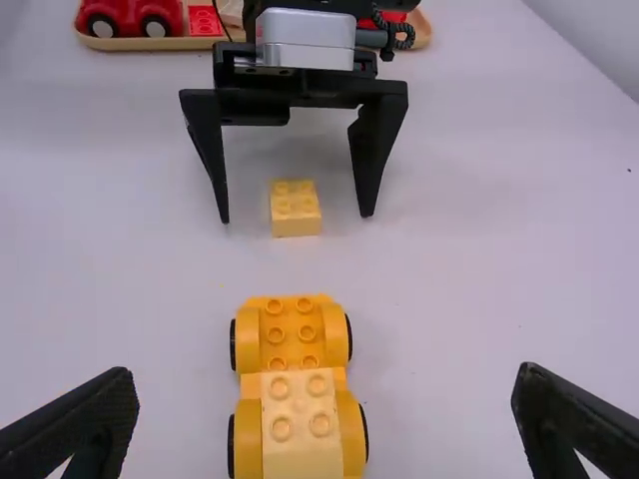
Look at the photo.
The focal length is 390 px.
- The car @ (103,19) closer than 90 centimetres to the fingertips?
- yes
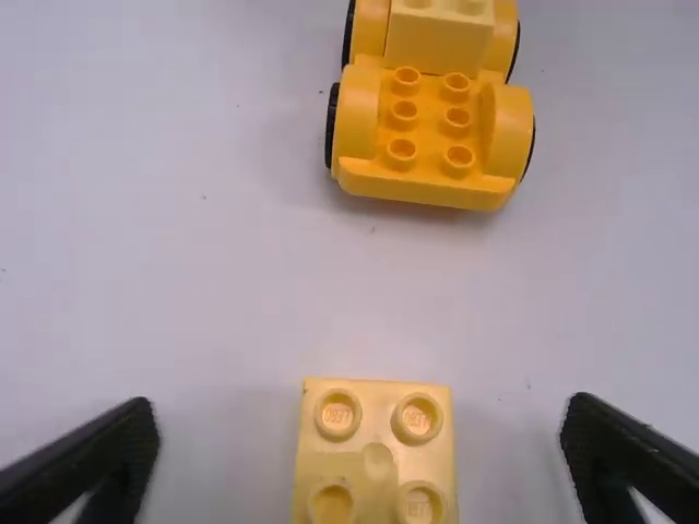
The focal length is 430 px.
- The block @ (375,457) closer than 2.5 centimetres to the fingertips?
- yes
